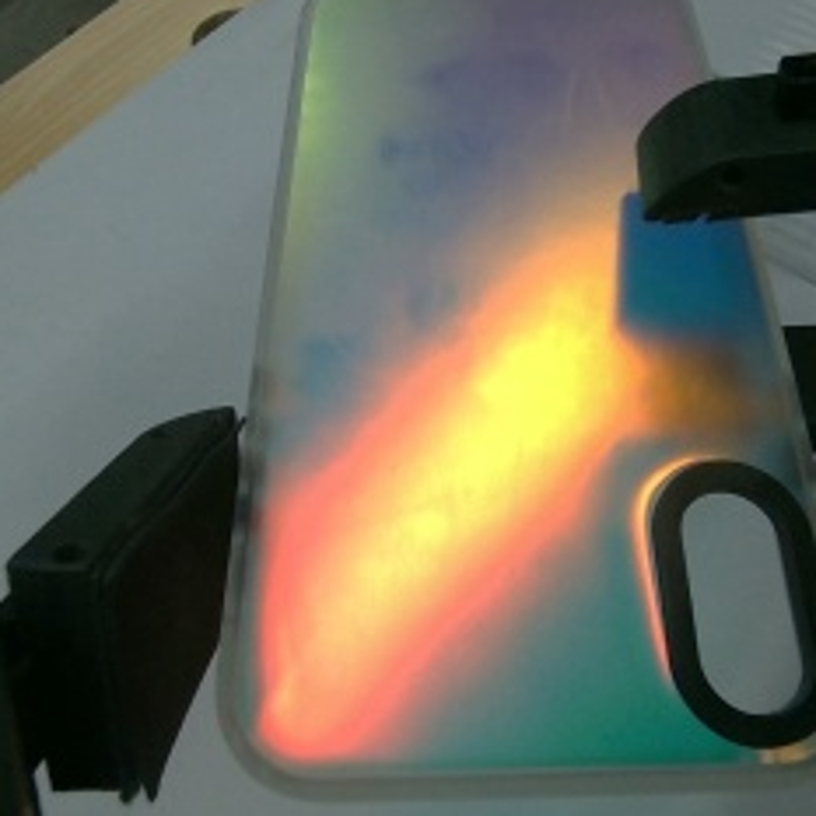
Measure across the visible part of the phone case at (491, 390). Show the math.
Physical size ≈ 6.4 cm
Opposite edges: (253, 390), (789, 390)
Size in pixels = 789 - 253 = 536 px
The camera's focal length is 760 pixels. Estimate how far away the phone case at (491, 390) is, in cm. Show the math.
Depth = focal length * physical size / size in pixels = 760 * 6.4 / 536 = 9.1 cm
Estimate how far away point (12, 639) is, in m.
0.07
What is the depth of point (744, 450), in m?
0.09
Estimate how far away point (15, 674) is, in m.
0.06
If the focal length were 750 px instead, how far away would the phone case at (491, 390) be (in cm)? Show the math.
Depth = focal length * physical size / size in pixels = 750 * 6.4 / 536 = 9.0 cm
